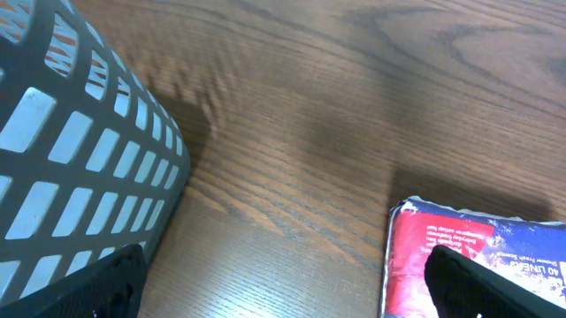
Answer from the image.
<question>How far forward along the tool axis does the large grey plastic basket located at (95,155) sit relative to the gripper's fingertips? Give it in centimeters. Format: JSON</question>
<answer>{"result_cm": 6.5}</answer>
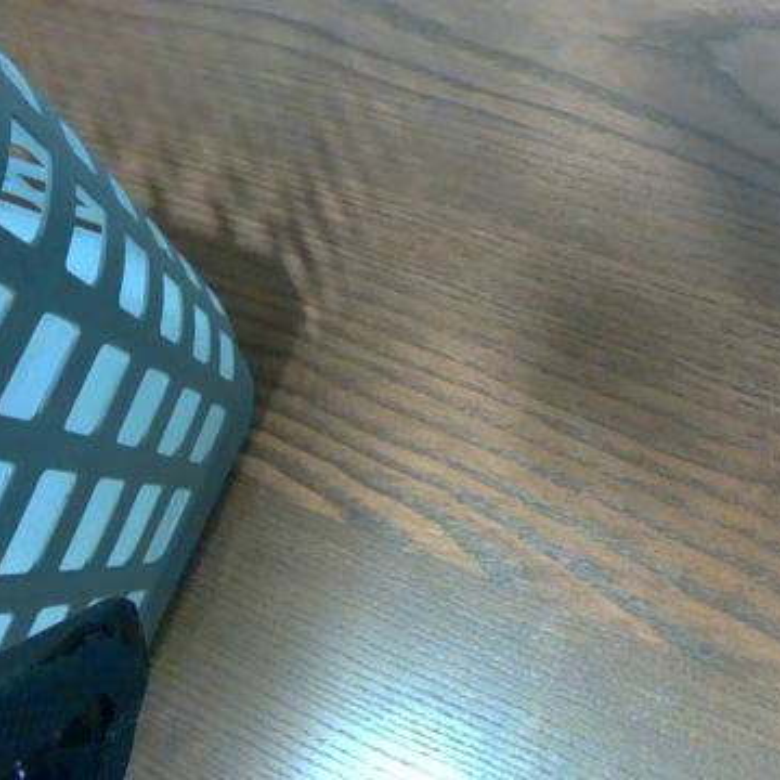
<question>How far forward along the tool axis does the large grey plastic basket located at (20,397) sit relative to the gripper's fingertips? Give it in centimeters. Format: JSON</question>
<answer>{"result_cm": 6.5}</answer>
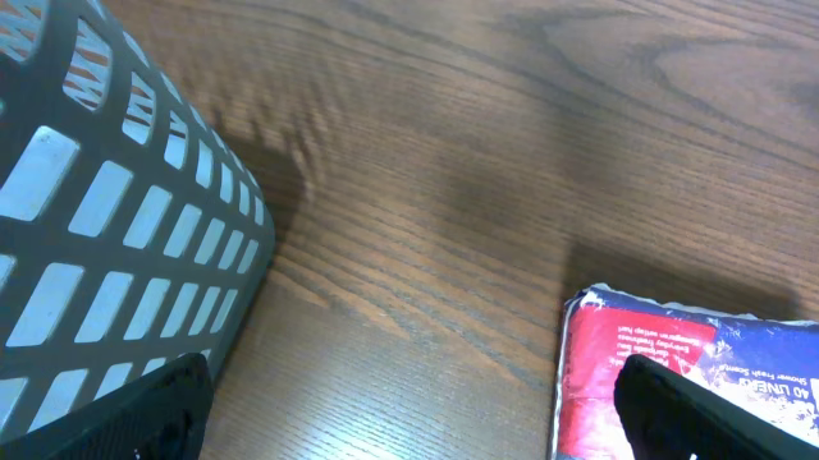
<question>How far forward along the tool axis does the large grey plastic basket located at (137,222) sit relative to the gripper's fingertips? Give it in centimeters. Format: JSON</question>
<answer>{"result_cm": 6.5}</answer>
